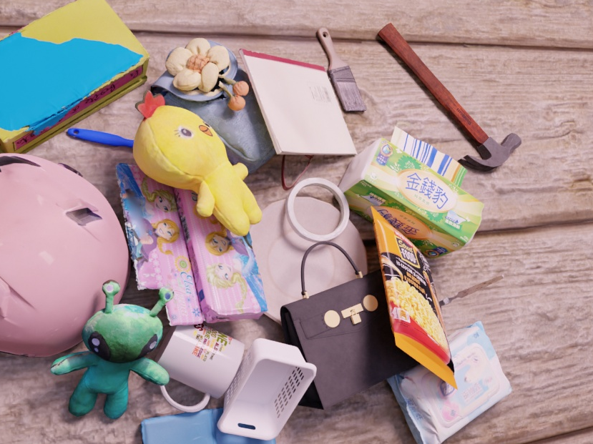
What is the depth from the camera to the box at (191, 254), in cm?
83.1
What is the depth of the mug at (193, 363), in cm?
81.1
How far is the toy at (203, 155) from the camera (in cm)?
81.6
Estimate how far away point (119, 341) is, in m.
0.715
